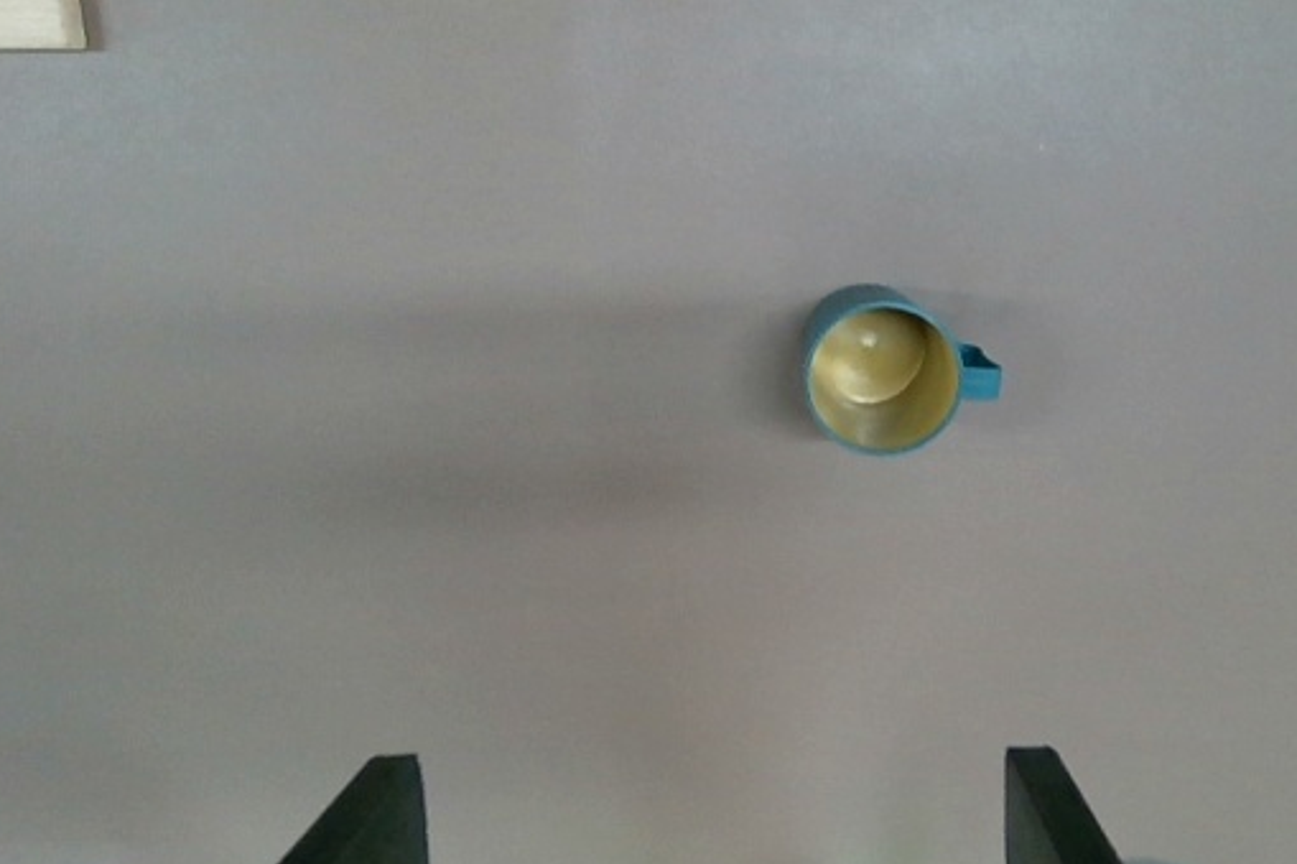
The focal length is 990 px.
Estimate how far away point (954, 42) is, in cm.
56.0
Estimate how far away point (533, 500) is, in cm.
63.3
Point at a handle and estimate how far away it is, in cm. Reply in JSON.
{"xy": [982, 378], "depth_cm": 53.2}
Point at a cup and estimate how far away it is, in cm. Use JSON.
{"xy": [890, 378], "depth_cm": 60.6}
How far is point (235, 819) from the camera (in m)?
0.697
